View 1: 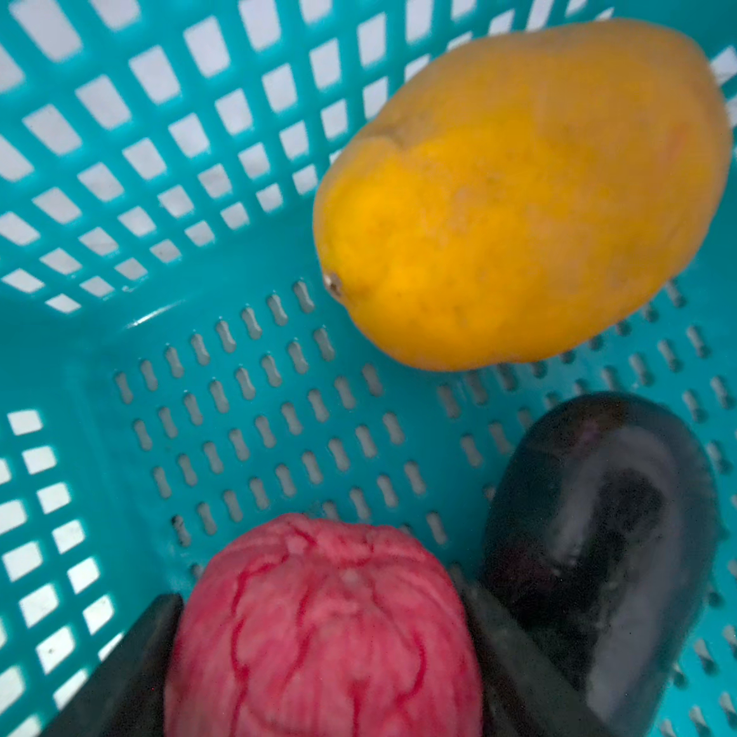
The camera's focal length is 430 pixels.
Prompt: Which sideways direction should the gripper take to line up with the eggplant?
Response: Right

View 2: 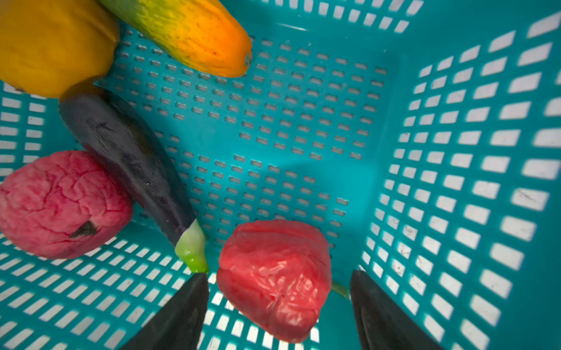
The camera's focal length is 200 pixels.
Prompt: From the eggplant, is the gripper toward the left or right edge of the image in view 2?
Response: Right

